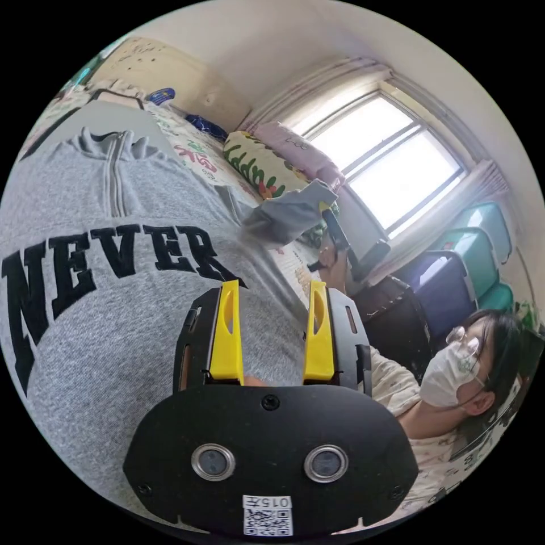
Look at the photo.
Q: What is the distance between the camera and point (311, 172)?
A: ~118.5 centimetres
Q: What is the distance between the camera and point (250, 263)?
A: ~44.3 centimetres
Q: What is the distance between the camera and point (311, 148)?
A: ~117.1 centimetres
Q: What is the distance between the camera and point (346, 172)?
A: ~190.7 centimetres
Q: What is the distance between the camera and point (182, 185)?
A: ~39.4 centimetres
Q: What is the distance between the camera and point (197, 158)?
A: ~65.2 centimetres
